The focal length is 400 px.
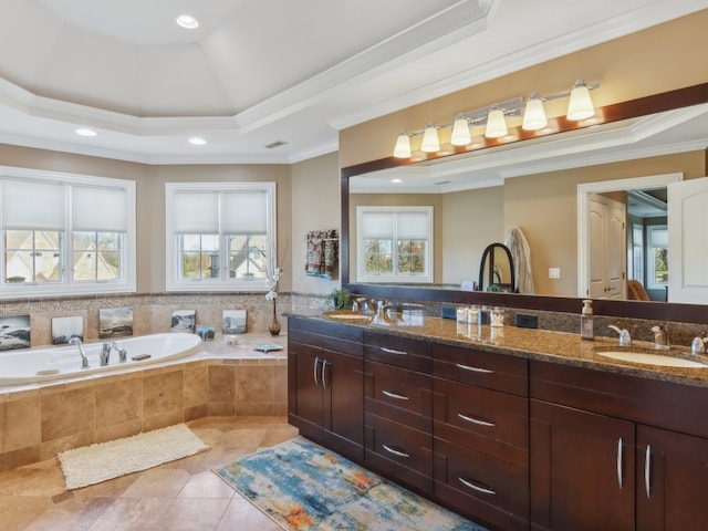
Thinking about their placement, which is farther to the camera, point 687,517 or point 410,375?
point 410,375

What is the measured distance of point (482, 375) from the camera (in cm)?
196

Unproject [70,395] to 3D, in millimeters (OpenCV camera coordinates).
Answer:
(-2016, 923, 2871)

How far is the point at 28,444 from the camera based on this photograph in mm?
2719

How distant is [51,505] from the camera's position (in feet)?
7.51

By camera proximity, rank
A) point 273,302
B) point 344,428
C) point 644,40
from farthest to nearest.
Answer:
point 273,302 > point 344,428 > point 644,40

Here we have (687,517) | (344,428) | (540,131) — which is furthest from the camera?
(344,428)

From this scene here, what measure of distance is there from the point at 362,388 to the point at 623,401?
1.44 meters

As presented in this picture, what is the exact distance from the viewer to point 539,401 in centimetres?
177

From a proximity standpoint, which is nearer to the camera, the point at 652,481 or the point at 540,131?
the point at 652,481

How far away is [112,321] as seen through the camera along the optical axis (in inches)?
167

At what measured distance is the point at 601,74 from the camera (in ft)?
6.86

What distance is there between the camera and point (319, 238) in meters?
4.05

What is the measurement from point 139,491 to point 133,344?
195 centimetres

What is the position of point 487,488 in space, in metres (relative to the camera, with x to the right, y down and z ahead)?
(0.64, 1.08, 1.95)

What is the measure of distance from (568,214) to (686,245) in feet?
1.83

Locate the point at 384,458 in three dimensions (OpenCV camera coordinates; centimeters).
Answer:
(18, 117, 244)

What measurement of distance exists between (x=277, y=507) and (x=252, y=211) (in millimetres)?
3141

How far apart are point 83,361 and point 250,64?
8.99 feet

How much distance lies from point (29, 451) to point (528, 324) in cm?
335

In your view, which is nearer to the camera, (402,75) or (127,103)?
(402,75)

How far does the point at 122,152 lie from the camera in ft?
14.1

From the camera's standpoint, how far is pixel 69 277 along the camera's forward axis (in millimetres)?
4074
